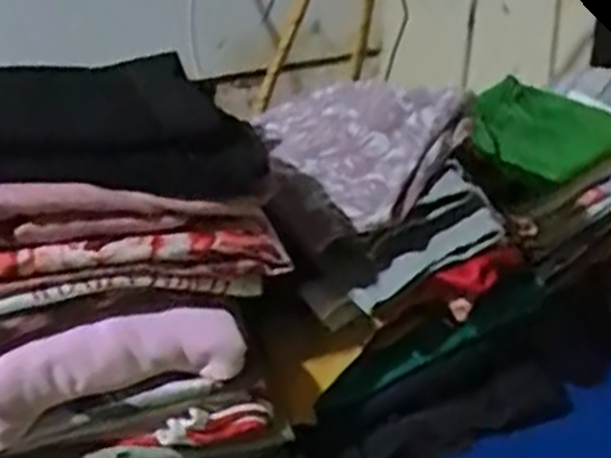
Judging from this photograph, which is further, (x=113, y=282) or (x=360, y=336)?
(x=360, y=336)

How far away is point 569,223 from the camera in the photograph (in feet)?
2.887

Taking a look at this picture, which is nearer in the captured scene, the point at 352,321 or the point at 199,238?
the point at 199,238

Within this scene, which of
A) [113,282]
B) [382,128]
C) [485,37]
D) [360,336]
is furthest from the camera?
[485,37]

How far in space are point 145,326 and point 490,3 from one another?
2.912ft

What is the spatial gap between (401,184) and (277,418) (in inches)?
8.11

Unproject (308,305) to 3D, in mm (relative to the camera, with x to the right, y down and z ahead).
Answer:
(2, 62, 671)

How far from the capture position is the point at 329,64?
59.66 inches

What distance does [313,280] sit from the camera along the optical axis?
674 mm

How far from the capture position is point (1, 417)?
1.750ft

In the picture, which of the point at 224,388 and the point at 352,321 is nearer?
the point at 224,388

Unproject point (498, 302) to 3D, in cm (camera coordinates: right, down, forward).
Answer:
(16.0, 6.1, 68.9)

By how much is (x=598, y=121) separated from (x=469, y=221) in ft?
1.141

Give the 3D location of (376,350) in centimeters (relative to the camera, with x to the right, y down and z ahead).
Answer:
(5.6, 9.7, 66.3)

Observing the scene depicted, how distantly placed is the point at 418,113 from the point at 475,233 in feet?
0.376

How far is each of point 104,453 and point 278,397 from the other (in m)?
0.144

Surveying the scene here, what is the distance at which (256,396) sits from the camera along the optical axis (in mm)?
597

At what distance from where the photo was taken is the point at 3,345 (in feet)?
1.751

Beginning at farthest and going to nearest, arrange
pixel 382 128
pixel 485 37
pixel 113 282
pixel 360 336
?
pixel 485 37 → pixel 382 128 → pixel 360 336 → pixel 113 282

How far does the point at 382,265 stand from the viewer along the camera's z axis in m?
0.659

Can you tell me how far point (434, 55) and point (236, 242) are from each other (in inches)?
22.50

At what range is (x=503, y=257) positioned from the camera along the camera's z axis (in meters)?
0.667

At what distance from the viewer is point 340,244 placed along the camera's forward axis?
2.156ft
